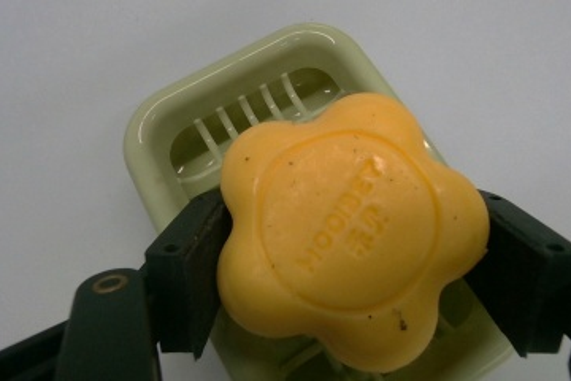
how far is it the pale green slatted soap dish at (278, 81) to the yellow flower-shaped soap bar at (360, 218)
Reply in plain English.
The distance separating the pale green slatted soap dish at (278, 81) and the yellow flower-shaped soap bar at (360, 218) is roughly 7.6cm.
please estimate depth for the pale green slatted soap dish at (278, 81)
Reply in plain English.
The distance between the lens and the pale green slatted soap dish at (278, 81) is 12.4cm.
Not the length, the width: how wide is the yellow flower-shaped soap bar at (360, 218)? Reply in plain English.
The estimated width of the yellow flower-shaped soap bar at (360, 218) is 5.6cm.
